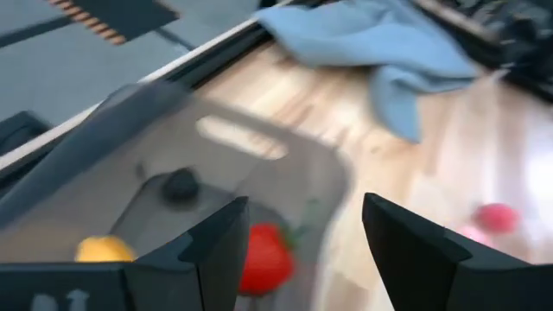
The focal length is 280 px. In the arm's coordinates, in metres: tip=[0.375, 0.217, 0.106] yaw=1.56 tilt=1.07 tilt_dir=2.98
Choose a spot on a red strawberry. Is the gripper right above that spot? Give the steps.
Red strawberry: at (270, 259)
Going straight down, the gripper lands at: (265, 269)
Gap right in the image ≈ 0.002 m
Gap up in the image ≈ 0.006 m
Image right, in the arm's axes = (cos(yaw), sin(yaw)) = (cos(1.56), sin(1.56)) = (0.011, 1.000)
Image up, in the arm's axes = (-sin(yaw), cos(yaw)) = (-1.000, 0.011)
Move = gap right × image right + gap up × image up = 0.002 × (0.011, 1.000) + 0.006 × (-1.000, 0.011) = (-0.006, 0.002) m
Target = tip + move = (0.375, 0.217) + (-0.006, 0.002) = (0.369, 0.219) m
Length of the move = √((-0.006)² + 0.002²) = 0.006 m
Lined up (within 0.02 m)? 0.006 < 0.02, so yes
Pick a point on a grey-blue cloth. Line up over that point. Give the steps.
Grey-blue cloth: at (350, 33)
Going straight down, the gripper lands at: (265, 269)
Gap right in the image ≈ 0.098 m
Gap up in the image ≈ 0.300 m
Image right, in the arm's axes = (cos(yaw), sin(yaw)) = (cos(1.56), sin(1.56)) = (0.011, 1.000)
Image up, in the arm's axes = (-sin(yaw), cos(yaw)) = (-1.000, 0.011)
Move = gap right × image right + gap up × image up = 0.098 × (0.011, 1.000) + 0.300 × (-1.000, 0.011) = (-0.299, 0.101) m
Target = tip + move = (0.375, 0.217) + (-0.299, 0.101) = (0.076, 0.318) m
Length of the move = √((-0.299)² + 0.101²) = 0.316 m
Lined up already (within 0.02 m)? 0.316 ≥ 0.02, so no
